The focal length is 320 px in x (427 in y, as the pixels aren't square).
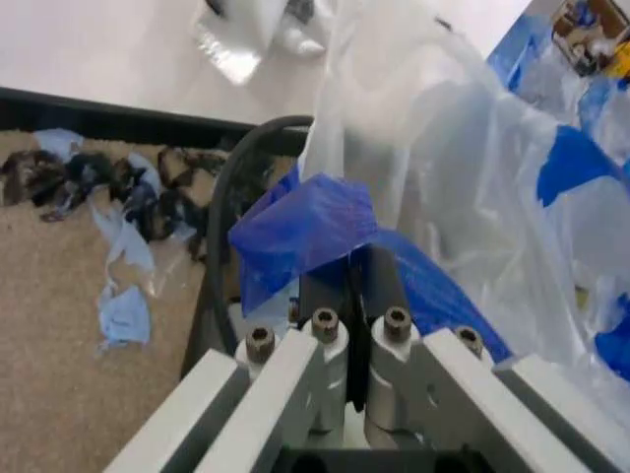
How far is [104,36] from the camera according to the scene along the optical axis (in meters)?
0.37

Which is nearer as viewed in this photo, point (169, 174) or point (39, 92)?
point (39, 92)

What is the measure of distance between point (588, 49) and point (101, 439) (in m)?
4.55

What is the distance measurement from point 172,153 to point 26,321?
25.7cm

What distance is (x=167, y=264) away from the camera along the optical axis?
441 millimetres

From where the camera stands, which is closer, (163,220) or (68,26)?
(68,26)

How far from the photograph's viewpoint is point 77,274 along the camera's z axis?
1.258 feet

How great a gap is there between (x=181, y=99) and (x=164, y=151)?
0.07 meters

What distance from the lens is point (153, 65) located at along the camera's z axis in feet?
1.39

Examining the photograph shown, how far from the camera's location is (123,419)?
353 mm

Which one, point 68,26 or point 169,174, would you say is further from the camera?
point 169,174

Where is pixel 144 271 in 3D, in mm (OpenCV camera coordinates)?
(-228, 33, 420)

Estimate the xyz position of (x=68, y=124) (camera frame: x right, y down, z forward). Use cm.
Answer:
(-33.6, -11.6, 42.5)

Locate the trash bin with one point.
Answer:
[229,188]

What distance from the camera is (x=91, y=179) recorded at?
426 millimetres

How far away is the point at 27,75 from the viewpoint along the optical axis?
14.57 inches

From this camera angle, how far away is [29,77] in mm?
372

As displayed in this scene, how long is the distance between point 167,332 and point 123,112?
0.799 feet
